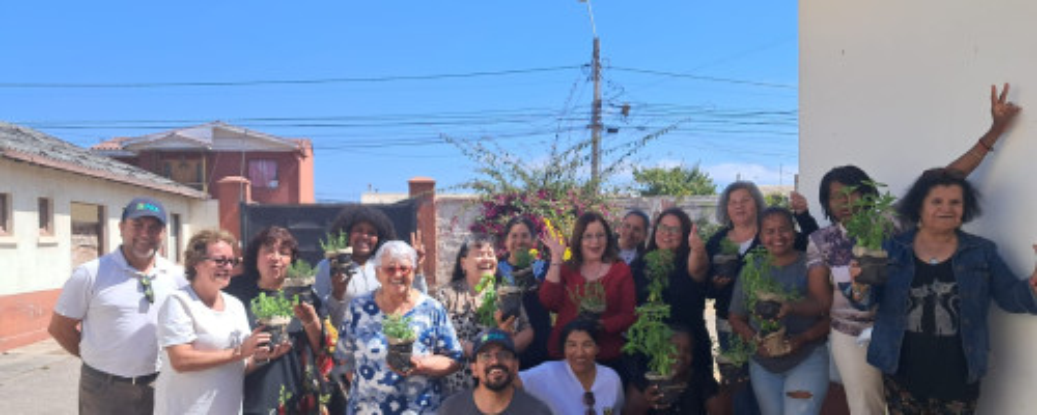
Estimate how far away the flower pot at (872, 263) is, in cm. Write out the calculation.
Edge pixels: (870, 248), (871, 284)
True size ~ 15.6 cm
Size in pixels = sqrt((871 - 870)**2 + (284 - 248)**2) = 36 px
Focal length ~ 750 px
Distance = focal length * true size / size in pixels = 750 * 15.6 / 36 = 325.0 cm
